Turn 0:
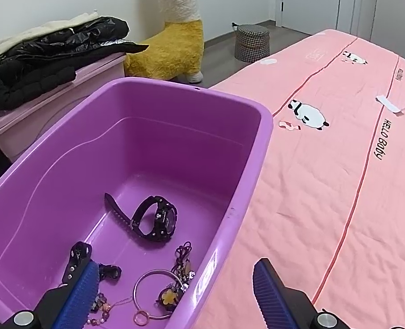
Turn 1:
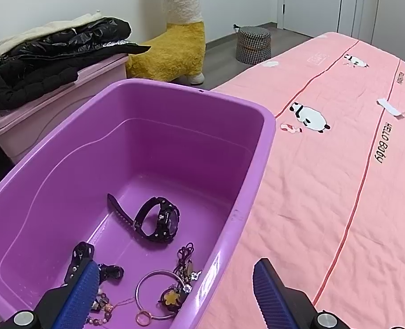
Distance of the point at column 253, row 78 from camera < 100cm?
yes
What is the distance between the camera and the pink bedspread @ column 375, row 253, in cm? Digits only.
39.1
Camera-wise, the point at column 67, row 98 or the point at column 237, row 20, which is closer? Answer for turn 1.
point at column 67, row 98
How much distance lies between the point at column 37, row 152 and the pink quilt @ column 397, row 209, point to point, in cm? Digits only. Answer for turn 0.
62.6
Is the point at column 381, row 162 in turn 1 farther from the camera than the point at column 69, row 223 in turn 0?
yes
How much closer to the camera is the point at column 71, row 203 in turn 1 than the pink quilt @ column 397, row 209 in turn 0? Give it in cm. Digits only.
9.0
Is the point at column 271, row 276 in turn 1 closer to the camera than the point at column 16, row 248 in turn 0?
yes
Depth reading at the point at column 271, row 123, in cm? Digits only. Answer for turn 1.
33.1
